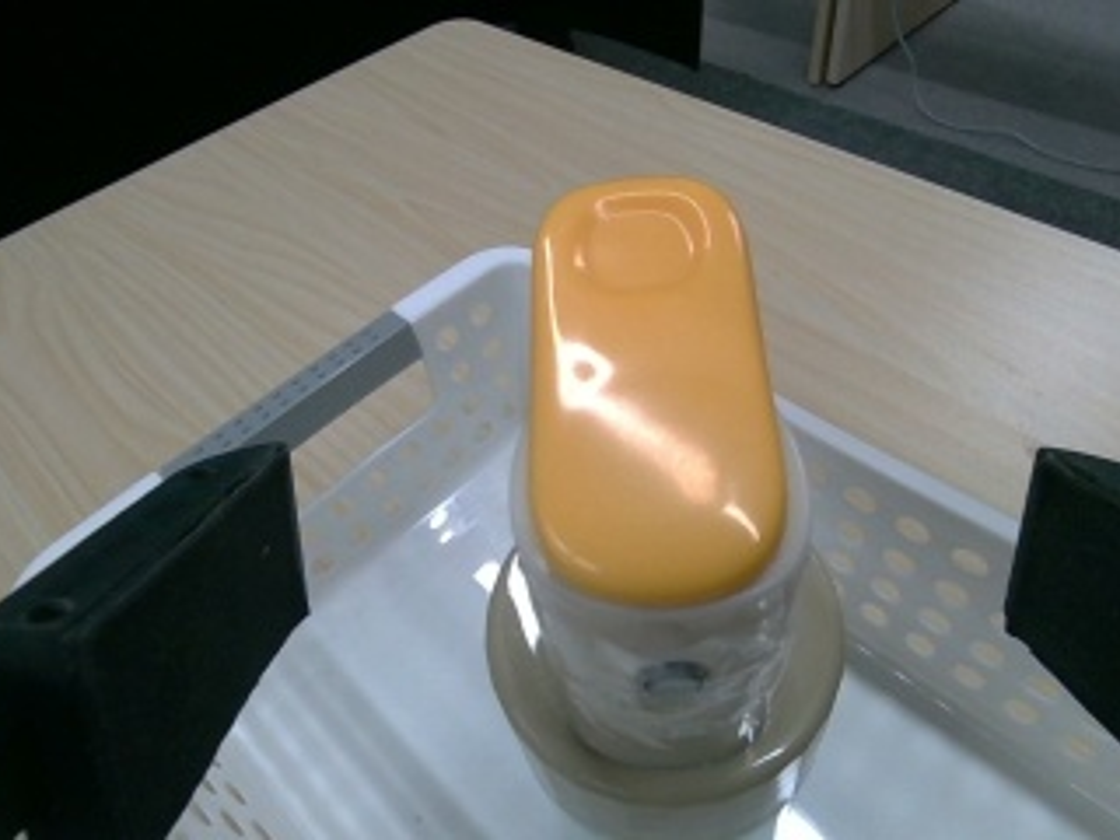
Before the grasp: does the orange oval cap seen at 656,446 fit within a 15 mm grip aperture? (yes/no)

no

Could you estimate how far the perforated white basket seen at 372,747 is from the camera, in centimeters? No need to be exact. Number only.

22

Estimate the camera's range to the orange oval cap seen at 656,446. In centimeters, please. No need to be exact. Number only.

8

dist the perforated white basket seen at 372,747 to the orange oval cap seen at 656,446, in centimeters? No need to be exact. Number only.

18

